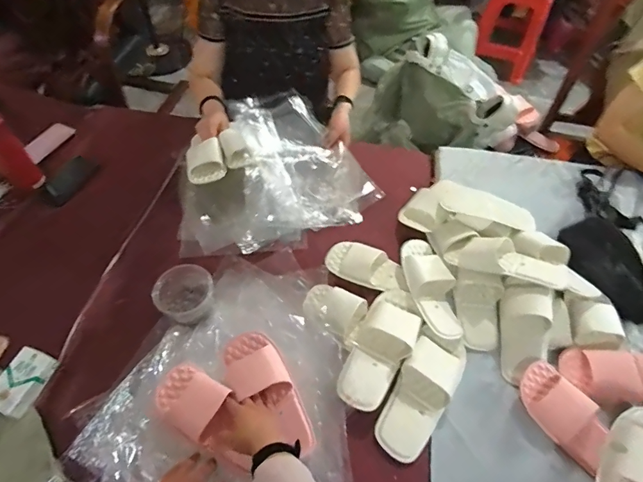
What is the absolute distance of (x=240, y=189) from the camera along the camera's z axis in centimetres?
90.5

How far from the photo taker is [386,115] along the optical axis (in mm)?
1487

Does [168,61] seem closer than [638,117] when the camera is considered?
No

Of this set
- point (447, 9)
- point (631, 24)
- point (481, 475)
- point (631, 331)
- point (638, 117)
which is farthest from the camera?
point (447, 9)

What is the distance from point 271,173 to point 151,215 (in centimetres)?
29.4

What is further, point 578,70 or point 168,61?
point 168,61

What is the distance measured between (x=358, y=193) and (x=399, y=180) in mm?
117

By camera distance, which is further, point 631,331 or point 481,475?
point 631,331

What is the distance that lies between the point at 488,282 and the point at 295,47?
2.576ft

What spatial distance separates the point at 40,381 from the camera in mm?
701

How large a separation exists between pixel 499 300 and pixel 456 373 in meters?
0.183

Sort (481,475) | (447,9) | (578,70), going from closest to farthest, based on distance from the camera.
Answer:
(481,475), (578,70), (447,9)

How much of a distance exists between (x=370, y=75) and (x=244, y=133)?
1372mm

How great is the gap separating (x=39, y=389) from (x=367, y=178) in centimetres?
82.1

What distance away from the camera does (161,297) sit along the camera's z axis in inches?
29.63

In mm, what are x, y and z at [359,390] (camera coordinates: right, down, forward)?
(68, 271, 717)

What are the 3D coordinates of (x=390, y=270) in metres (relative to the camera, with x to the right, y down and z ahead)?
(0.156, 0.066, 0.901)

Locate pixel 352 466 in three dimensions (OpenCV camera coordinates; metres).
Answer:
(0.053, 0.390, 0.680)

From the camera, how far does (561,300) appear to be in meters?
0.804

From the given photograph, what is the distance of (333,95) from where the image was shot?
1.172 m

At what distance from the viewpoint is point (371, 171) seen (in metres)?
1.021

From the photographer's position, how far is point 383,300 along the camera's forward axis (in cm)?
84.0

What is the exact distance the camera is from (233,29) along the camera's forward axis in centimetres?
104.4
